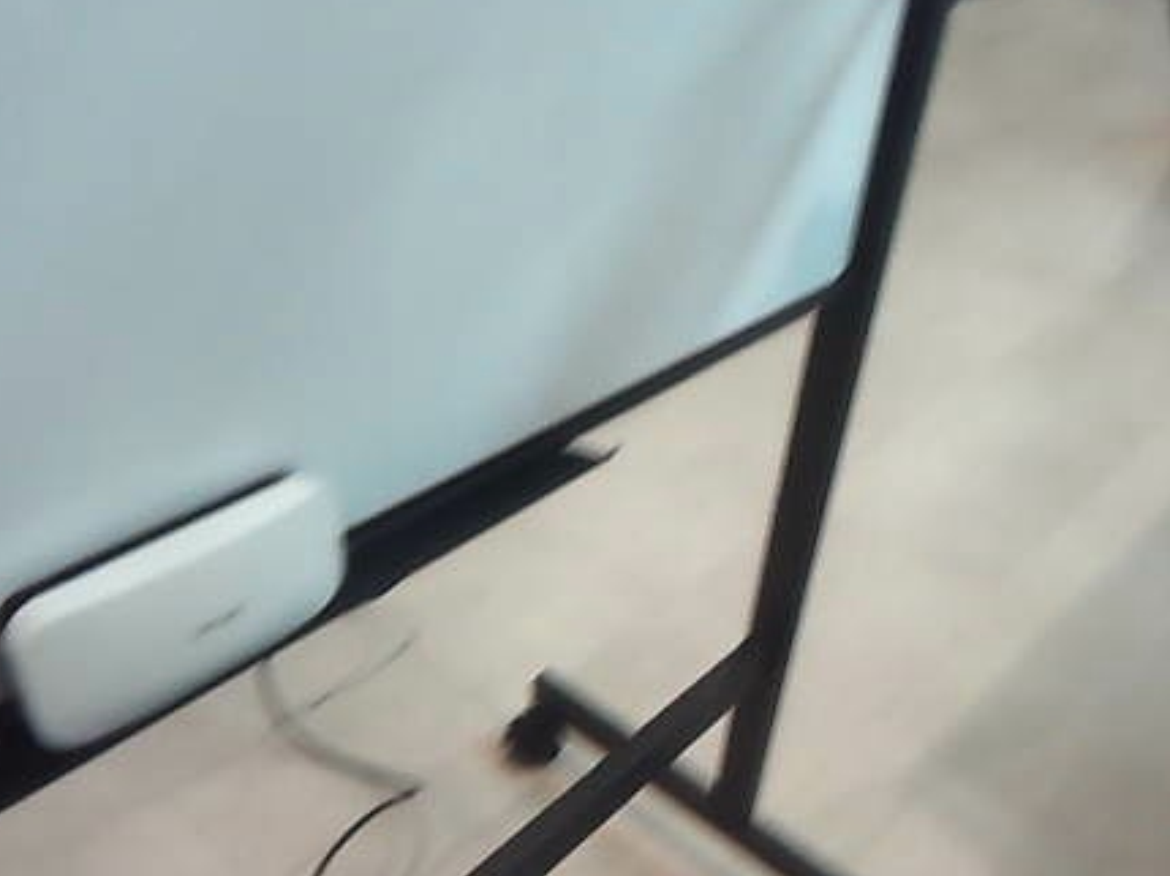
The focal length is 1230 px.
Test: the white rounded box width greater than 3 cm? Yes.
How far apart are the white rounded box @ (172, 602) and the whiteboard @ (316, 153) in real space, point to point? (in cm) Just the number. 17.1
